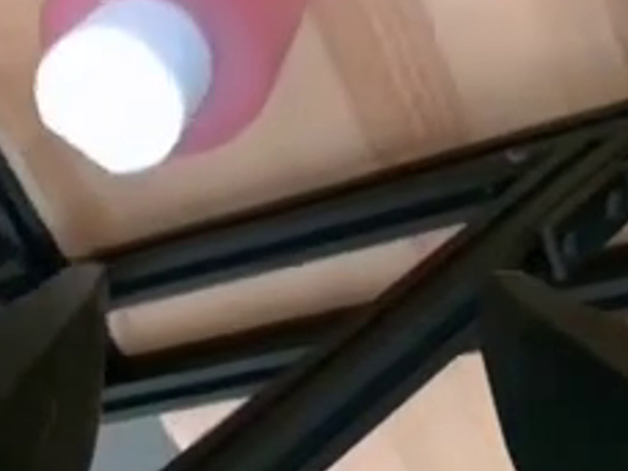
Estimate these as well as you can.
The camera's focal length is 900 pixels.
Question: Straight-line distance, the surface at (x=301, y=235) to the surface at (x=243, y=114)? Round it.
Answer: 17 cm

Question: Straight-line distance, the surface at (x=428, y=229) to the surface at (x=395, y=61)? Round it.
Answer: 6 cm

Question: Straight-line distance, the surface at (x=210, y=17) to the surface at (x=329, y=183)? Round it.
Answer: 19 cm

Question: Which one is farther, camera-wise: the surface at (x=210, y=17) or the surface at (x=607, y=133)?
Answer: the surface at (x=607, y=133)

Question: From where this photo was taken, how far away is the surface at (x=428, y=229)? Round it.
Answer: 33 cm

